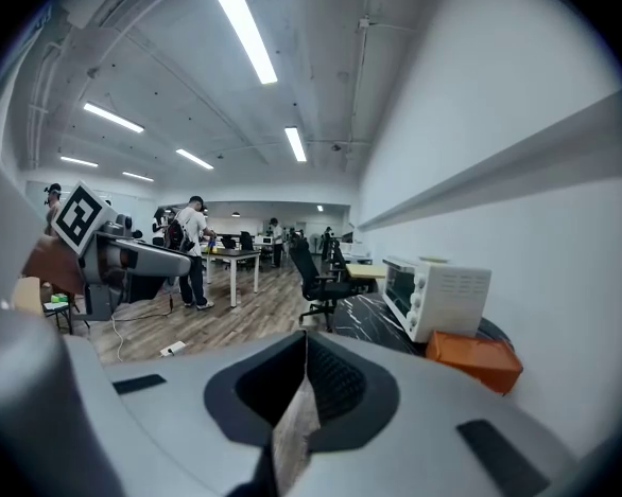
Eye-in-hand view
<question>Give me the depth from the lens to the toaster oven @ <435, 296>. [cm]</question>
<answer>It's 39 centimetres away.</answer>
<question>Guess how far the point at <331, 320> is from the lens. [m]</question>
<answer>Estimated at 1.89 metres.</answer>
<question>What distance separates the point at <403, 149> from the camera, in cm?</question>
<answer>Its depth is about 145 centimetres.</answer>
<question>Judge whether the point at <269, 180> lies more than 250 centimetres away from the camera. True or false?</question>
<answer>True</answer>
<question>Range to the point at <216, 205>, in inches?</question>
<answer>That's 207 inches.</answer>
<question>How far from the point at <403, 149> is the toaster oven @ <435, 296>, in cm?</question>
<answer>It comes to 174 centimetres.</answer>
